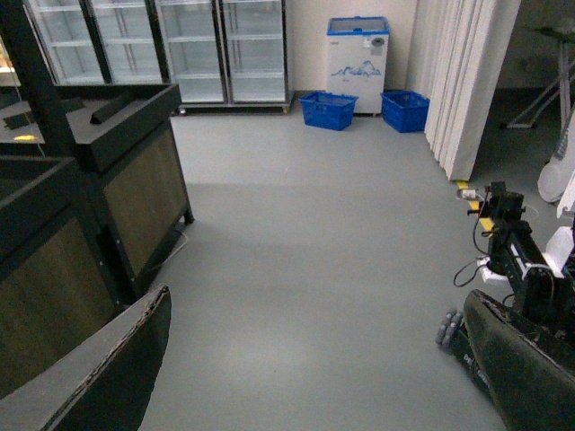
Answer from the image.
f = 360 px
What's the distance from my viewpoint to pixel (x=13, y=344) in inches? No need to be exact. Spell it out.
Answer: thirty-two inches
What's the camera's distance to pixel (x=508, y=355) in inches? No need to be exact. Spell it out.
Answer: three inches
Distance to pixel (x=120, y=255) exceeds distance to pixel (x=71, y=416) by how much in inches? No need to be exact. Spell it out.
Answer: forty-four inches
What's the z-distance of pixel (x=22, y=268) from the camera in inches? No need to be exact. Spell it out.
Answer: thirty-three inches
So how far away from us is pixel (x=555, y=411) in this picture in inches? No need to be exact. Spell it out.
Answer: three inches
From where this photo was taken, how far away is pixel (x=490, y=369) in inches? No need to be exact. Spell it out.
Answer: three inches
